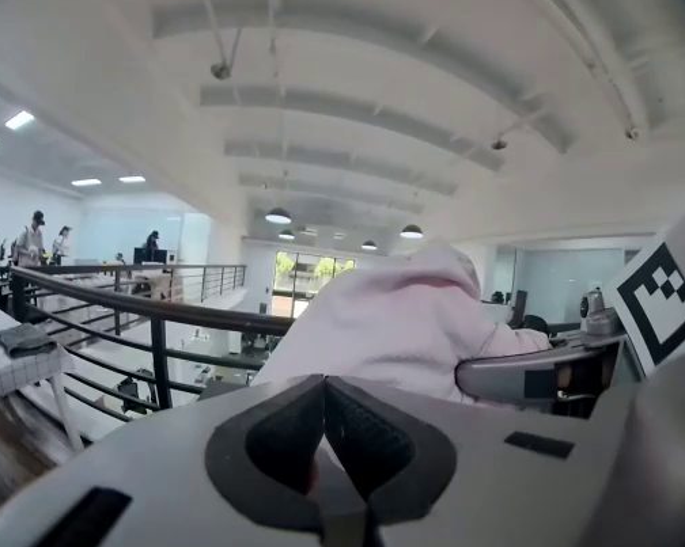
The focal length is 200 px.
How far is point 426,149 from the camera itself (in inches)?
136.64

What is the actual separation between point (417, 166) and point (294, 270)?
15.312 feet

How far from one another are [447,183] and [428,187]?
0.521 metres

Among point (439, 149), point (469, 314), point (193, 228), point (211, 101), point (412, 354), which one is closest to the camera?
point (412, 354)

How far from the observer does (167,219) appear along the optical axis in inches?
153.08

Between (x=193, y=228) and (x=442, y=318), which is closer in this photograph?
(x=442, y=318)

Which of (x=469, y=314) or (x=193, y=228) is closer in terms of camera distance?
(x=469, y=314)

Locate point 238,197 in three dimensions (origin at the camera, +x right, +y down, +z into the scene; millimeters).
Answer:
(-2863, -2151, 5100)

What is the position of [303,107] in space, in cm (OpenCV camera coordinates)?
(-53.0, -250.6, 256.5)

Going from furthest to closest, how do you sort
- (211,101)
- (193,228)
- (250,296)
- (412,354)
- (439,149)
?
1. (250,296)
2. (193,228)
3. (439,149)
4. (211,101)
5. (412,354)

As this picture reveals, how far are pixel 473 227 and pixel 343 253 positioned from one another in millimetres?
3961

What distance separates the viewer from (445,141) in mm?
3110

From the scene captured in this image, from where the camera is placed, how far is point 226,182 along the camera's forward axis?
13.503ft

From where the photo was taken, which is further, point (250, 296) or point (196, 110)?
point (250, 296)

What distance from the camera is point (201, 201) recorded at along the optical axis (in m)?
3.265

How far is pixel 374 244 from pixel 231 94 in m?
5.656

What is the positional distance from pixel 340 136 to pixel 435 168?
7.194 feet

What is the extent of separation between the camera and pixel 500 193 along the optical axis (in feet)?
12.542

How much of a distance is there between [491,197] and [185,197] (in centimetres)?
613.9

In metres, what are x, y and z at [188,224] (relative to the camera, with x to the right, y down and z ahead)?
(-3.682, -1.206, 4.087)

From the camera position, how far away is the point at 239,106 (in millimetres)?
2350

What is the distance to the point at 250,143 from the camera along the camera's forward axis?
11.960ft

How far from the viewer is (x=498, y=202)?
3905 millimetres
